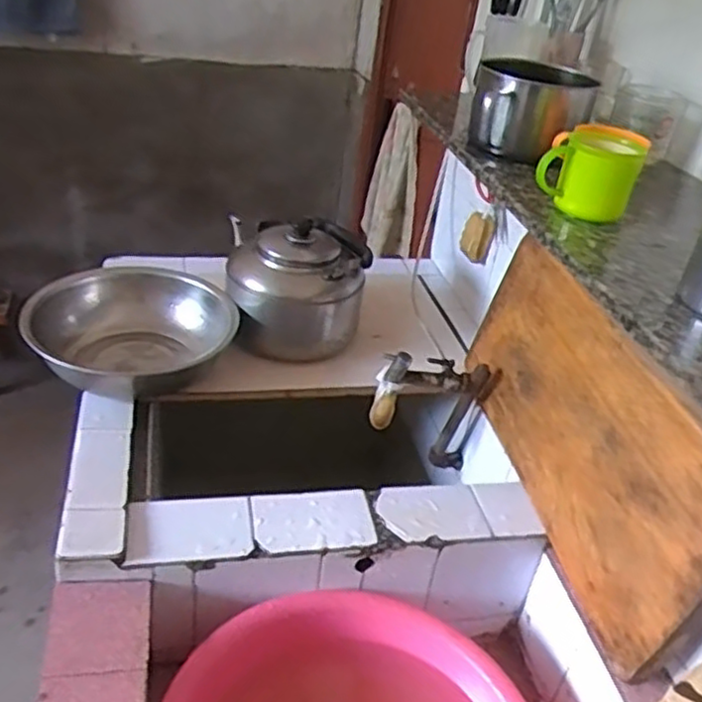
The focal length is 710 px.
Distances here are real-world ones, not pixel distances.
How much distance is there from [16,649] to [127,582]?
92.8cm

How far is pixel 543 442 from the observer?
960 mm

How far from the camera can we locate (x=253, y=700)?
83.0cm

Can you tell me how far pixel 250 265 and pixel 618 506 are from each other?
67.9cm

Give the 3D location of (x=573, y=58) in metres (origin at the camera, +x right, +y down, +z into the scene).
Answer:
(0.337, -0.442, 1.080)

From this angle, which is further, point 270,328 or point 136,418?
point 270,328

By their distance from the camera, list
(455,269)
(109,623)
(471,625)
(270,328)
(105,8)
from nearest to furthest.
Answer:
(109,623)
(471,625)
(270,328)
(455,269)
(105,8)

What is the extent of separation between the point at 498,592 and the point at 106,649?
0.519 metres

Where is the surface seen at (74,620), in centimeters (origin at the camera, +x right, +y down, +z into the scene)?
(-29.9, 29.2, 77.3)

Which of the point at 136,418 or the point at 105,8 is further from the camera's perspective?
the point at 105,8

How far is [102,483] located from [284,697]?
0.343m

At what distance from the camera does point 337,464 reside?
5.244 ft

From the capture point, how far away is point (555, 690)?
0.923 meters

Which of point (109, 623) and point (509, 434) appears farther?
point (509, 434)

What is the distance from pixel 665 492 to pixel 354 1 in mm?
1967

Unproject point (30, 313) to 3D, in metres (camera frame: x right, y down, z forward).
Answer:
(-0.484, -0.056, 1.077)

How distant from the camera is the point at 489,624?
101.2cm

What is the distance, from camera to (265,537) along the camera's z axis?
88.1cm

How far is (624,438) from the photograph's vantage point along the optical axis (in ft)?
2.713

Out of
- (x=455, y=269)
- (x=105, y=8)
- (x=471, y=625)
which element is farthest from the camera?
(x=105, y=8)

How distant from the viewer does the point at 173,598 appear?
86.7 cm

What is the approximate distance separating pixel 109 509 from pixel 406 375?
0.453 metres

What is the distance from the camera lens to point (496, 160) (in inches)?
34.59
